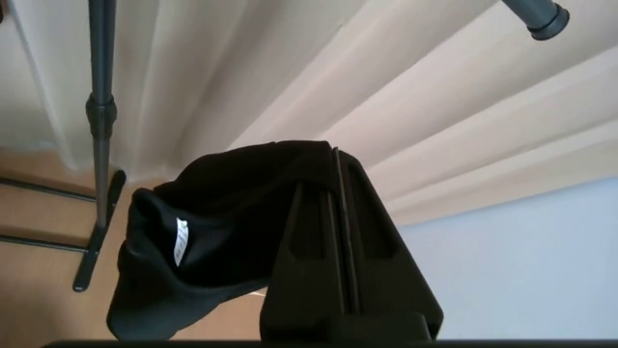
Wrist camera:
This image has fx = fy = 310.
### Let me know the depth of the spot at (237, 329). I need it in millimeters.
Its depth is about 1193mm.

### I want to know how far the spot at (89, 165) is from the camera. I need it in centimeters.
Somewhere near 110.7cm.

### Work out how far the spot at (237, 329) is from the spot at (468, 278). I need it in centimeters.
84.2cm

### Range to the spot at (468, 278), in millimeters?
I'd estimate 963mm.

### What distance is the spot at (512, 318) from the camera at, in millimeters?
I'd say 837mm.

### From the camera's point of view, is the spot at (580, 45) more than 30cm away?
yes

